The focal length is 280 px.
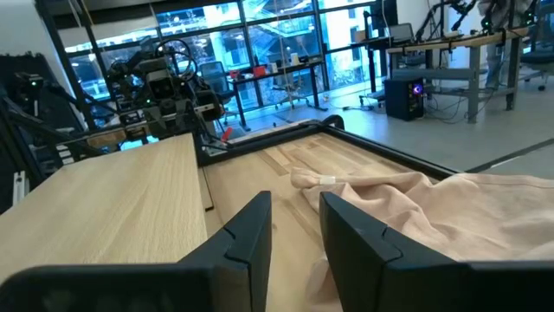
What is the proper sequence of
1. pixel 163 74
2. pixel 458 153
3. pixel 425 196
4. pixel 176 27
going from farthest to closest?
pixel 176 27 → pixel 458 153 → pixel 163 74 → pixel 425 196

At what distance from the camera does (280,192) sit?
0.525m

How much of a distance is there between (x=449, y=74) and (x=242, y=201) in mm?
3671

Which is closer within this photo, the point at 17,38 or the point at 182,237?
the point at 182,237

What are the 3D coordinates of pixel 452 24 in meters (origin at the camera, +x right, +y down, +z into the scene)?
(2.230, -1.627, 3.495)

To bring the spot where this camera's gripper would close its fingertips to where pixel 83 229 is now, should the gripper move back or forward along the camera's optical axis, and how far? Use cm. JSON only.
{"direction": "forward", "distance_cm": 10.4}

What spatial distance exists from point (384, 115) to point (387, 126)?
540 millimetres

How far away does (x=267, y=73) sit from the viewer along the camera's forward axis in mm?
4613

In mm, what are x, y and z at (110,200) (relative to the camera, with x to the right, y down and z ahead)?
(-151, 42, 256)

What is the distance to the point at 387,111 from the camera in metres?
3.998

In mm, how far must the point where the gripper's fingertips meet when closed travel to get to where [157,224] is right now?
134

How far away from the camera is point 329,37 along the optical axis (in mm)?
4796

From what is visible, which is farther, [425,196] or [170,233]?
[425,196]

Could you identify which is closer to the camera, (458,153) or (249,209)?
(249,209)

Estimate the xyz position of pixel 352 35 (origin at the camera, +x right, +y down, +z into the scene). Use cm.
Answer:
(133.9, -203.4, 481.8)

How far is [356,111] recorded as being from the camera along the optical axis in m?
4.594

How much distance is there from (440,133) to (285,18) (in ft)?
9.882

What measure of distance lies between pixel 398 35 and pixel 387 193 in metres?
4.308

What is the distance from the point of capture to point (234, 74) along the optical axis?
456.4cm

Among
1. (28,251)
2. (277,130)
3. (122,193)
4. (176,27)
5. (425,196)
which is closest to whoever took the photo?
(28,251)

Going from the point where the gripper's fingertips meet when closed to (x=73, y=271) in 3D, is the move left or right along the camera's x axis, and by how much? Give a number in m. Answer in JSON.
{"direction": "left", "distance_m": 0.035}

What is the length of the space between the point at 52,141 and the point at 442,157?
9.167 ft

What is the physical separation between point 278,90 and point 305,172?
449.1cm

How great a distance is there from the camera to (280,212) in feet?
1.506

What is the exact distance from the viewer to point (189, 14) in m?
4.348

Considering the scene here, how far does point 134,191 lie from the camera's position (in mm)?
268

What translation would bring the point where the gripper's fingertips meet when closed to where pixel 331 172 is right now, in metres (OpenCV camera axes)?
(0.104, 0.017, 0.459)
